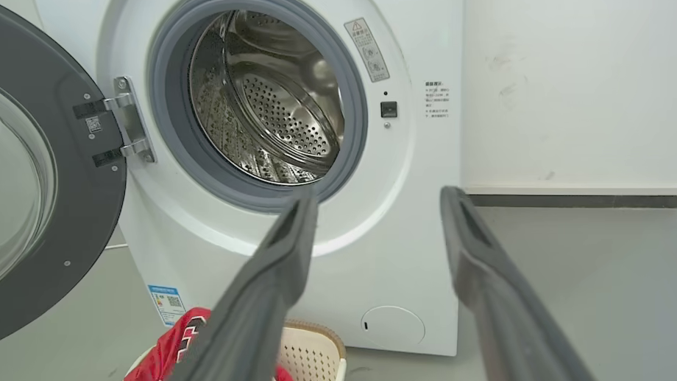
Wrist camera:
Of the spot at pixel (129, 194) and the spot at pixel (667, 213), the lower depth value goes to the spot at pixel (129, 194).
